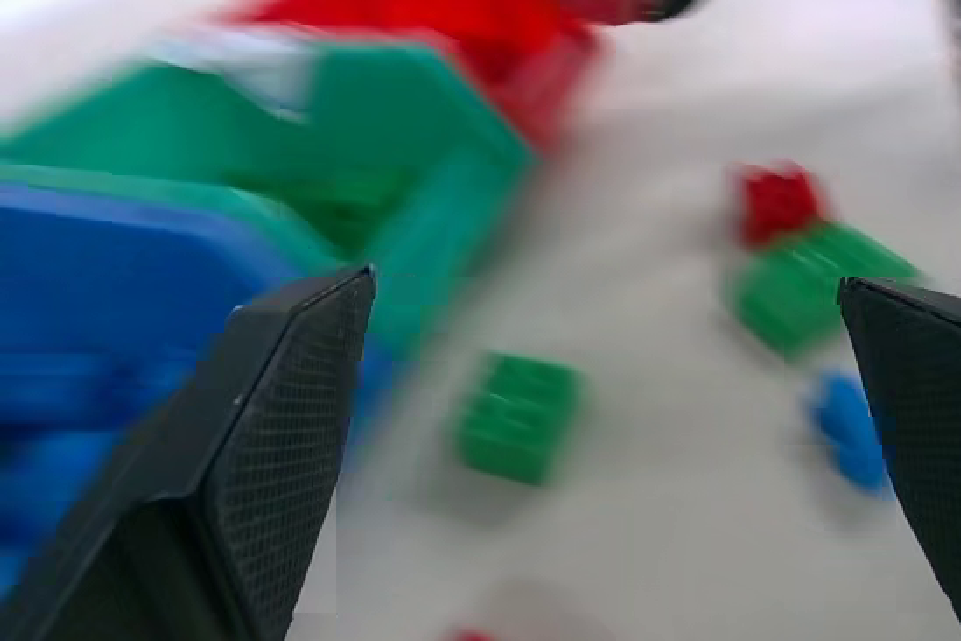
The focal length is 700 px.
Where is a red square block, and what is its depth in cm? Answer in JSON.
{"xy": [779, 200], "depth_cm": 28.5}
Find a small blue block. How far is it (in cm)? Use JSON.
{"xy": [842, 415], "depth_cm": 20.2}
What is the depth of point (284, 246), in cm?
19.2
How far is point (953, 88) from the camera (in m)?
0.359
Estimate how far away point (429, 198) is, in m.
0.248
